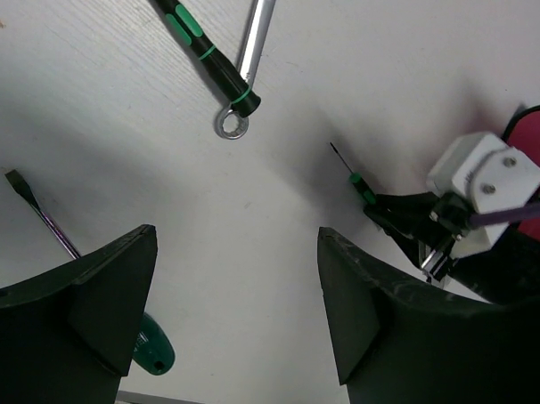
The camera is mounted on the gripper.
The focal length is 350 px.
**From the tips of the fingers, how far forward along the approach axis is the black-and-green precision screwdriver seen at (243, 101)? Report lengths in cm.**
11.2cm

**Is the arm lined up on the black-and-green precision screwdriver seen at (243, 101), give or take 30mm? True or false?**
True

